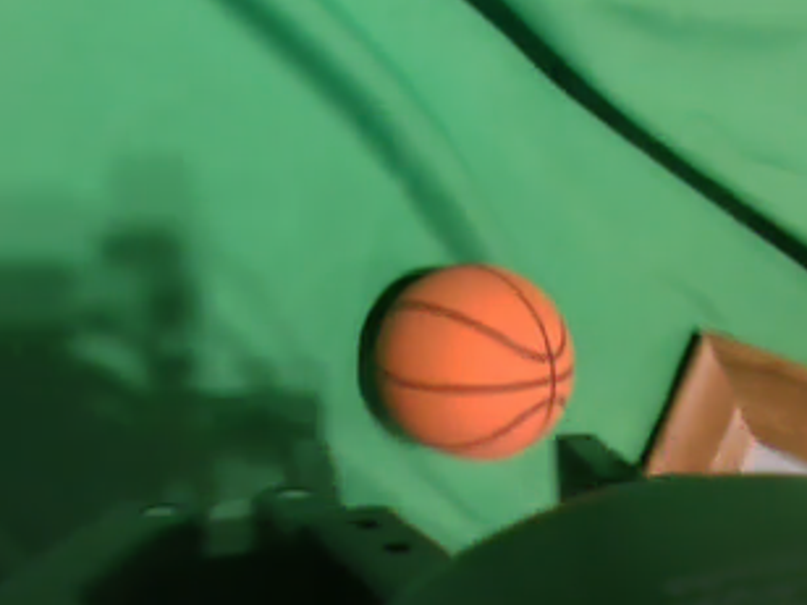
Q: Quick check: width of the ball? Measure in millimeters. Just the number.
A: 58
